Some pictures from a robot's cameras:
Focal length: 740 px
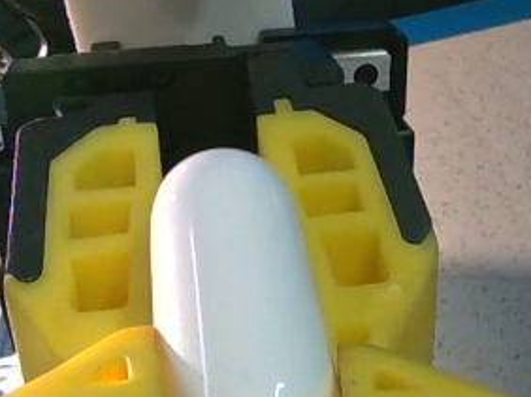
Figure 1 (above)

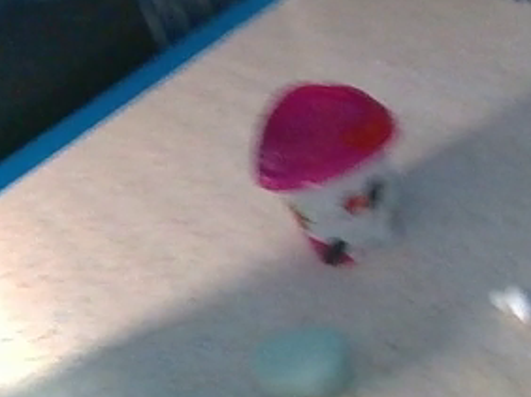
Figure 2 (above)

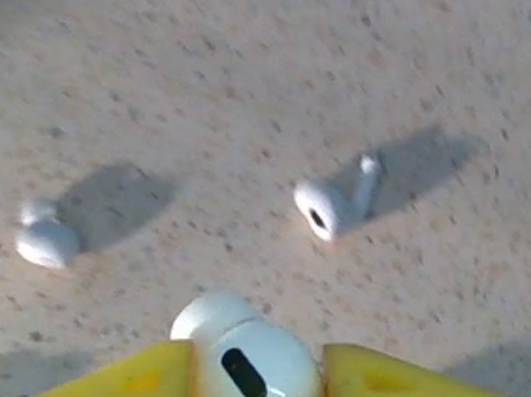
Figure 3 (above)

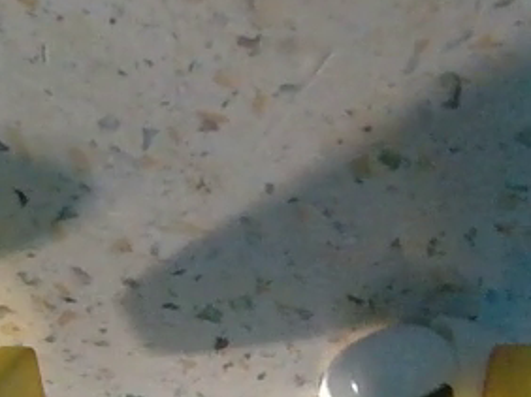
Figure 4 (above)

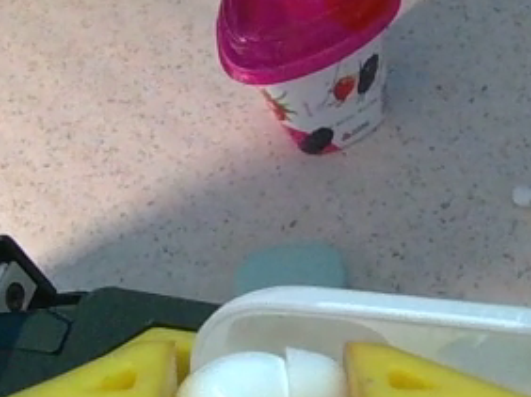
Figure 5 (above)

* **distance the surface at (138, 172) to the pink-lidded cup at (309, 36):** 17 cm.
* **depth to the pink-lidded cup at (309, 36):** 36 cm.
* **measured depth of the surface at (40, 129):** 53 cm.
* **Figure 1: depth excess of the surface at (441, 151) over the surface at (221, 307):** 50 cm.
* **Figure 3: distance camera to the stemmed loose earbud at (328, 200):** 24 cm.
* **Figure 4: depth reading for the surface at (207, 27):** 7 cm.
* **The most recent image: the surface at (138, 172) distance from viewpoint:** 48 cm.
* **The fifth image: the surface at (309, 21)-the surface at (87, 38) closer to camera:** The surface at (309, 21).
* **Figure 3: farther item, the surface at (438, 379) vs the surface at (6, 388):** The surface at (6, 388).
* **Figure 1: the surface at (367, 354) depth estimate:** 9 cm.
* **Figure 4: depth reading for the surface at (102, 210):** 9 cm.
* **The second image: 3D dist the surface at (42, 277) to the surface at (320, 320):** 26 cm.
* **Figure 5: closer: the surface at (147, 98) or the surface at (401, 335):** The surface at (401, 335).
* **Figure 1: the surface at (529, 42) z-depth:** 67 cm.
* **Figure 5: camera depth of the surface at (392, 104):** 46 cm.
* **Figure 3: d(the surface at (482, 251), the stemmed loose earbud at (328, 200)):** 5 cm.
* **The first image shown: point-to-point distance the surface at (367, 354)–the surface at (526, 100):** 57 cm.
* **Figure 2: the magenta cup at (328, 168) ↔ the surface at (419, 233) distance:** 11 cm.
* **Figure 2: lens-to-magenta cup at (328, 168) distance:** 47 cm.
